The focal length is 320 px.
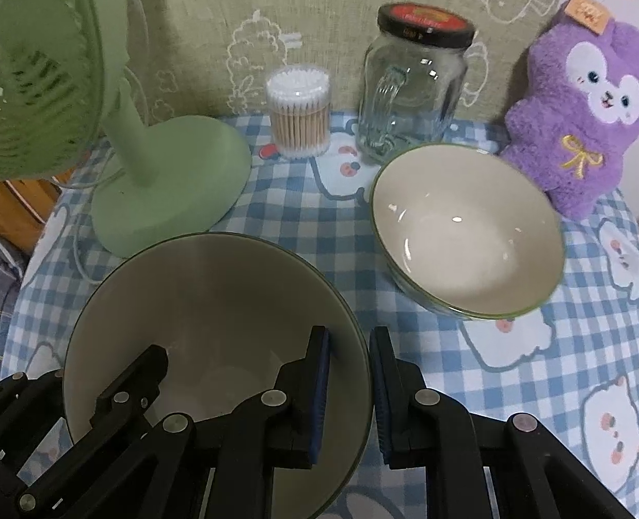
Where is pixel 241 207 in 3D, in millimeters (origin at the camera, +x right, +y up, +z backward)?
(-66, 43, -259)

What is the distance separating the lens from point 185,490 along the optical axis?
0.054 m

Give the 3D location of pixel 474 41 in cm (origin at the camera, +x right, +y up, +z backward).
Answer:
(14.4, 21.1, -22.6)

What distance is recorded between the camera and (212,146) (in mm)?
271

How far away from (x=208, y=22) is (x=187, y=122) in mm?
108

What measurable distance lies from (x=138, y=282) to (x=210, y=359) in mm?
56

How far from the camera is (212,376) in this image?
6.11 inches

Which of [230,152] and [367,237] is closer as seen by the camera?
[367,237]

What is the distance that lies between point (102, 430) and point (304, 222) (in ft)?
0.664

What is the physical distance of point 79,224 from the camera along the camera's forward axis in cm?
25.9

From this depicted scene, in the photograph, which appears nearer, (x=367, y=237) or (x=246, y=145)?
(x=367, y=237)

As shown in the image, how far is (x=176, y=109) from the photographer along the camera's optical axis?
1.033 ft

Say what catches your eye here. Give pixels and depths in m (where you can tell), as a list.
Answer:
- cotton swab tub [298,113]: 0.239 m
- purple plush [582,118]: 0.178 m
- lidded glass jar [414,82]
- blue checked tablecloth [582,345]: 0.185 m

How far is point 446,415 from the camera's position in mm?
67

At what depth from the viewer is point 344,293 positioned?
0.719 feet

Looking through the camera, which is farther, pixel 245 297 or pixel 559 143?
pixel 559 143

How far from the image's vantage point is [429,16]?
0.548ft

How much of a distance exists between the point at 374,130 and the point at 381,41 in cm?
7.6
